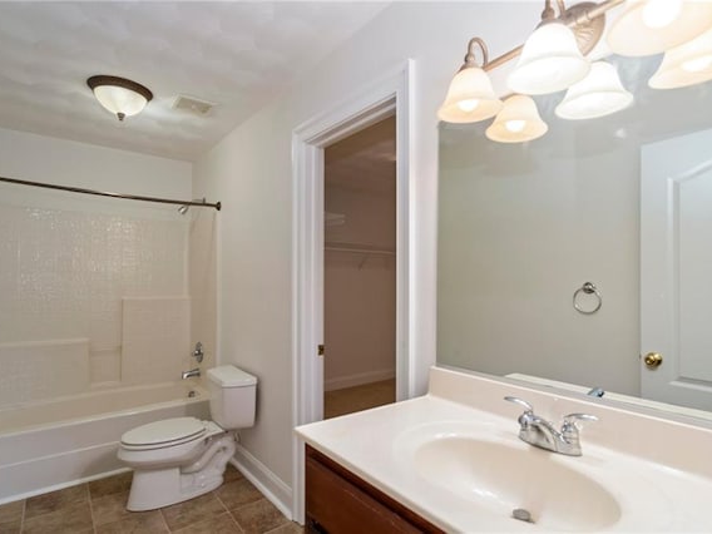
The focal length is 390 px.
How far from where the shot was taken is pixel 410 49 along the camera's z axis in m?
1.46

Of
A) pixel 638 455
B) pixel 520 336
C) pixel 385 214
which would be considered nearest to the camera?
pixel 638 455

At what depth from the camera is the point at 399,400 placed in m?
1.48

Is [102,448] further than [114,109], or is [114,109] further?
[102,448]

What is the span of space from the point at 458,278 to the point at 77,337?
3.08 metres

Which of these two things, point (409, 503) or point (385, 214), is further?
point (385, 214)

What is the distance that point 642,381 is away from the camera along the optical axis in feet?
3.07

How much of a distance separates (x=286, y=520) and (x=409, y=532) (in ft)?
5.59

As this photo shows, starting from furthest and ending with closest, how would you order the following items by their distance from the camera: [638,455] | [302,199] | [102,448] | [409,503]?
[102,448], [302,199], [638,455], [409,503]

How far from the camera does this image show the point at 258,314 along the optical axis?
8.20 ft

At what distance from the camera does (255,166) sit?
2.56 m

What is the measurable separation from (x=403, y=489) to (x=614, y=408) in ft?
1.84

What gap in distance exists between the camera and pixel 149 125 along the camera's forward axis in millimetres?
2697

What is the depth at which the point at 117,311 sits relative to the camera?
322cm

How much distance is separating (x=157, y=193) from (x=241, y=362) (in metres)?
1.77

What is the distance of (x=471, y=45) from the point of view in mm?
1175

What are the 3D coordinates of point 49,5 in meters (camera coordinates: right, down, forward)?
(-1.19, -1.02, 1.51)

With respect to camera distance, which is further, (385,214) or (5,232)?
(385,214)

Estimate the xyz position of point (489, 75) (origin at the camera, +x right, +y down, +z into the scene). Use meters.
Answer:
(0.41, -0.59, 1.21)

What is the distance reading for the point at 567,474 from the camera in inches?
33.6

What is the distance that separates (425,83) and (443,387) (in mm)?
1062

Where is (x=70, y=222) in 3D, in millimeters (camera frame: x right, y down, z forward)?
(-2234, -349, 3047)

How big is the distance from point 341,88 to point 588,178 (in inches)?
46.7
